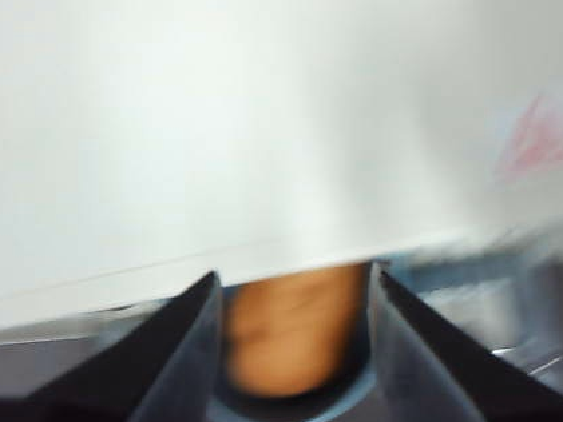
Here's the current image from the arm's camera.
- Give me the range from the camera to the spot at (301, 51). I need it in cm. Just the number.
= 21.5
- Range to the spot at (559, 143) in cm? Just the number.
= 17.8
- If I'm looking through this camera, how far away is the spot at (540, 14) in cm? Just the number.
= 18.3
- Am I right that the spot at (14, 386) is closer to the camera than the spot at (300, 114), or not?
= nope
